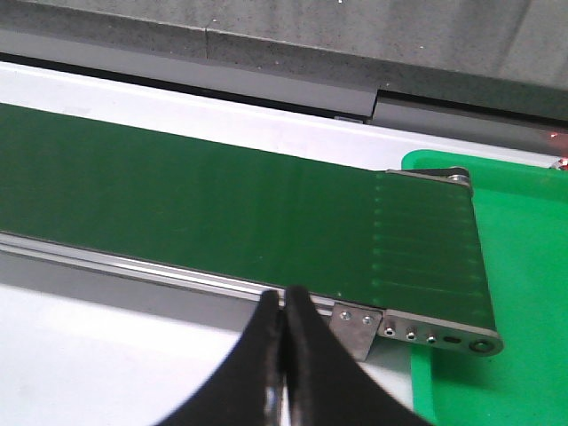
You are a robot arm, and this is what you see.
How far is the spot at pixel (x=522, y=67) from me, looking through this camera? It's 0.517 metres away.
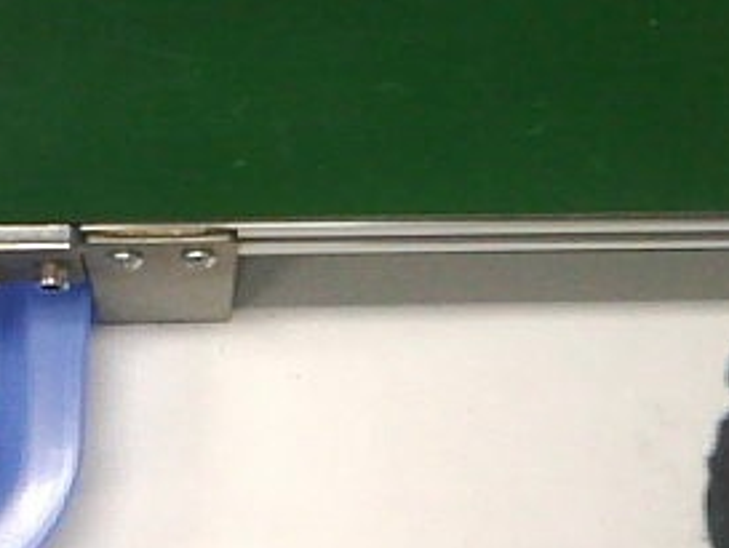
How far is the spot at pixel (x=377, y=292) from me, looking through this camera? It's 0.333 metres away.
